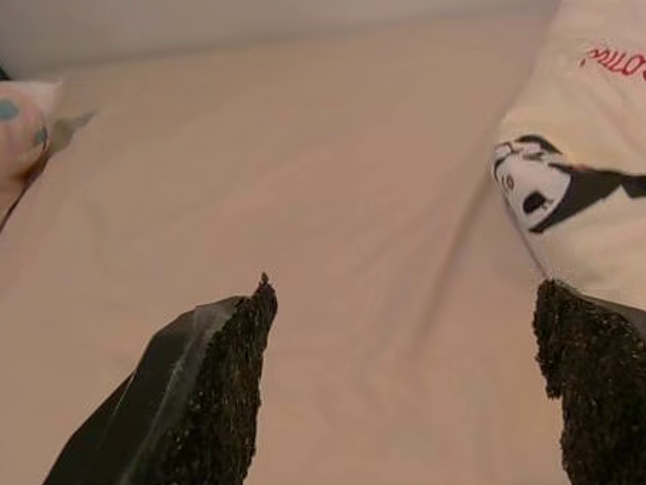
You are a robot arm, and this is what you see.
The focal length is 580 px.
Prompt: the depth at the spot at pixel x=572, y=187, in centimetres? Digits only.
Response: 37.6

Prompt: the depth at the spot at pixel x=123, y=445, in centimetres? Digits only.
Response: 6.3

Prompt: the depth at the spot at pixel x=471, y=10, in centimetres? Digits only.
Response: 82.0

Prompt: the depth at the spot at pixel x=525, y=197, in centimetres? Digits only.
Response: 41.1

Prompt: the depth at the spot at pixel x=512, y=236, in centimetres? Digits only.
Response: 48.8

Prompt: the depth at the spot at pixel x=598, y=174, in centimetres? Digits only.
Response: 36.7

